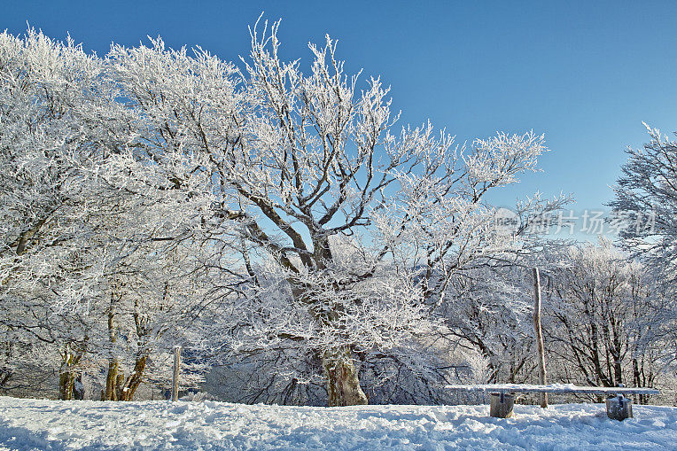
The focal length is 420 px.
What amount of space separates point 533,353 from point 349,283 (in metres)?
9.11

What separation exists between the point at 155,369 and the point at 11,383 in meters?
6.57

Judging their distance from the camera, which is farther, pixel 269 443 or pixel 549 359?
pixel 549 359

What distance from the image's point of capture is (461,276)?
1128 cm

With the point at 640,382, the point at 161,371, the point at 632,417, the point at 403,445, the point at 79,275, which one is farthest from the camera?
the point at 640,382

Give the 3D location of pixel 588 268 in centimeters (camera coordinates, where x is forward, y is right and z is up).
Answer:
(1921, 1144, -198)

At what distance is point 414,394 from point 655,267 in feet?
26.7

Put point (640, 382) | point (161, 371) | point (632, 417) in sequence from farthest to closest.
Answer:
1. point (640, 382)
2. point (161, 371)
3. point (632, 417)

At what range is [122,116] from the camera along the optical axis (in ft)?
34.6

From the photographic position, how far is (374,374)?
1317cm

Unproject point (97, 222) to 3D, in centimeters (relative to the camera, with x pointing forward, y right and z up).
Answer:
(1212, -700, 8)

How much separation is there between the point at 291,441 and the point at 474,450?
72.9 inches

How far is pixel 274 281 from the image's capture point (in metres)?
11.2

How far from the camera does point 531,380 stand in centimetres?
1706

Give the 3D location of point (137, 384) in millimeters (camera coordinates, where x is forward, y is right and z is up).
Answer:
(15770, -7548, -5996)

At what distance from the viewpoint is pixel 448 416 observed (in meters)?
5.85

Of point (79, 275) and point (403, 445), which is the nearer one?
point (403, 445)

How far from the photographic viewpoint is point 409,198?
1093cm

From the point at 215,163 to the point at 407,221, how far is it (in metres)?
5.07

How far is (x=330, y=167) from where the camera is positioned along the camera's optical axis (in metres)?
11.1

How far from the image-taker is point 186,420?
5306mm

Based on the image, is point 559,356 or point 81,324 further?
point 559,356

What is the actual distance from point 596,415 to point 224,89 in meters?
10.5
